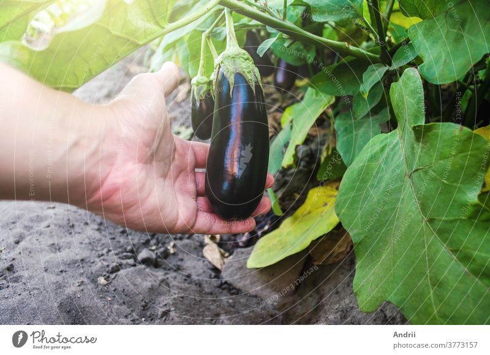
Query: width check, the second eggplant at (285, 76) vs 8 cm: is it wider
Result: No
Query: how long is the dark purple eggplant at (237, 133) actually, not in the image
In centimetres, please. A rough figure will do.
Result: 18 cm
Query: Jaw opening for the dark purple eggplant at (237, 133) (centimetres)? A rough figure will do.
Result: 5 cm
Query: Which one is deeper in the image, the dark purple eggplant at (237, 133) or the second eggplant at (285, 76)?
Result: The second eggplant
